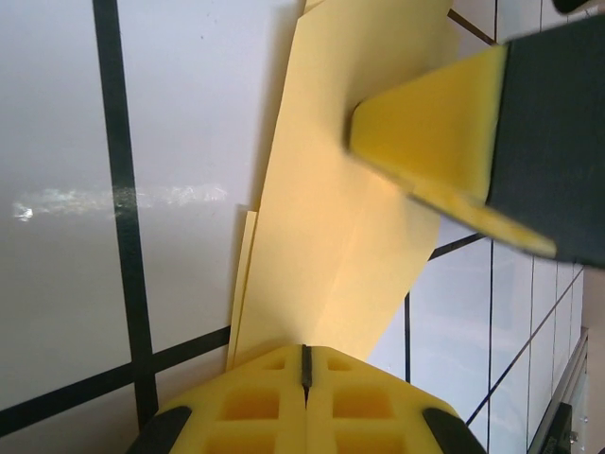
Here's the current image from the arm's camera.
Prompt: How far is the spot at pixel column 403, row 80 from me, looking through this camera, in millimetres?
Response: I'd say 129mm.

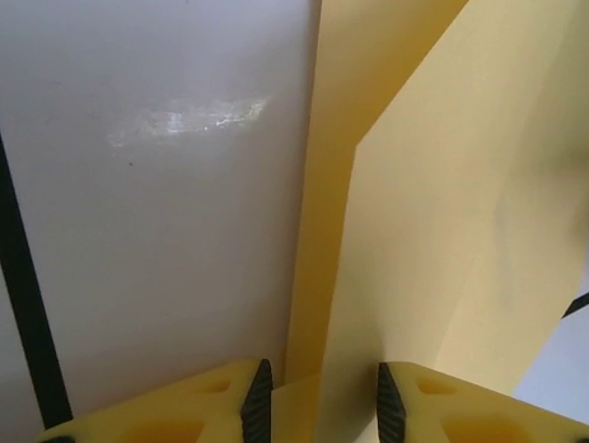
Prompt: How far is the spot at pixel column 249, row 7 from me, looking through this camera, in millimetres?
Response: I'd say 83mm.

